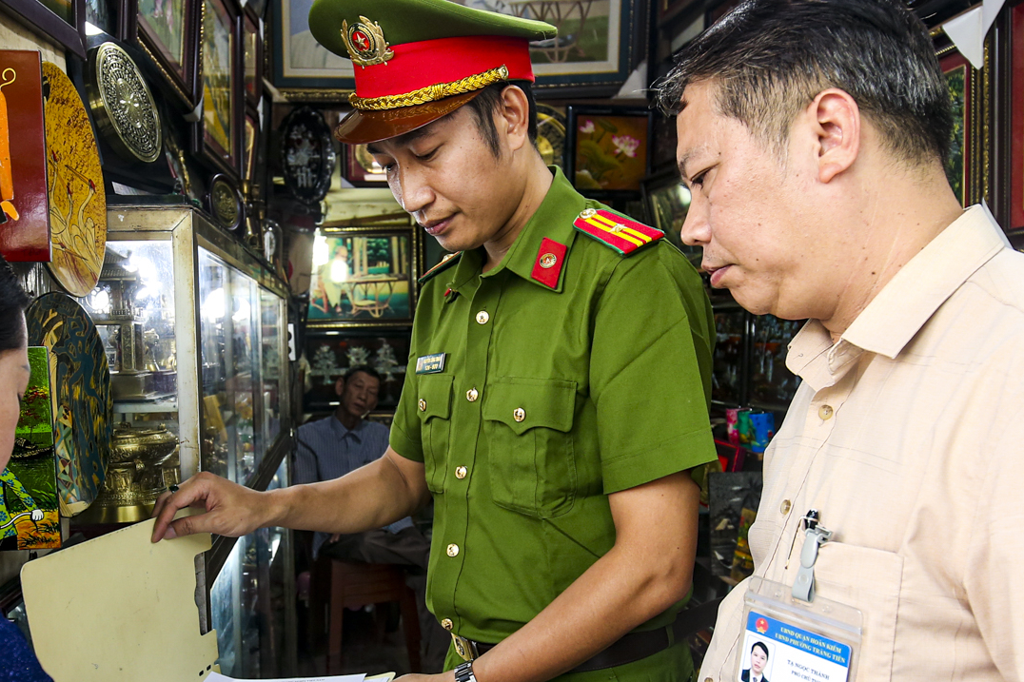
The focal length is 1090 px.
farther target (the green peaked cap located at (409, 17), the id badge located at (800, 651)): green peaked cap
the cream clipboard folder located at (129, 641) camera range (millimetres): 1110
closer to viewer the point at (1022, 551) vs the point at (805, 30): point at (1022, 551)
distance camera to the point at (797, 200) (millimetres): 833
